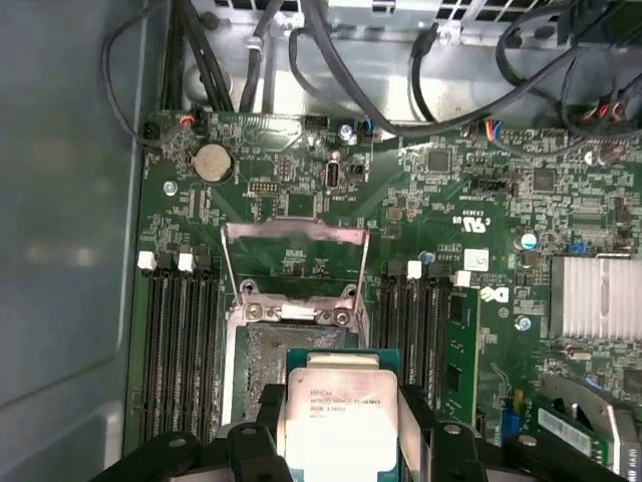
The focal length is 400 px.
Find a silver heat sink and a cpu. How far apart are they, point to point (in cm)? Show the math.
Silver heat sink: pixel (598, 297), depth ≈ 20.2 cm
Cpu: pixel (345, 412), depth ≈ 15.4 cm
Gap across the image ≈ 13.8 cm
Depth gap = 20.2 - 15.4 = 4.8 cm
Straight-line distance = √(gap across the image² + depth gap²) = √(13.8² + 4.8²) = 14.6 cm
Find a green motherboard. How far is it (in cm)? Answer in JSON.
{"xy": [502, 230], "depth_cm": 21.5}
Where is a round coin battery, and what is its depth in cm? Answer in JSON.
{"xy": [212, 160], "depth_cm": 21.3}
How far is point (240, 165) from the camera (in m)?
0.219
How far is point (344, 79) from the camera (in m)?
0.170
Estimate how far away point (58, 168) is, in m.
0.154
